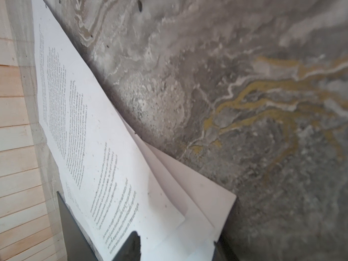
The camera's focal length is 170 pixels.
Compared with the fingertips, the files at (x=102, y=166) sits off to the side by 70 millimetres left.
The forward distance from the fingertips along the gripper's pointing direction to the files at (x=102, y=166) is 77 millimetres.
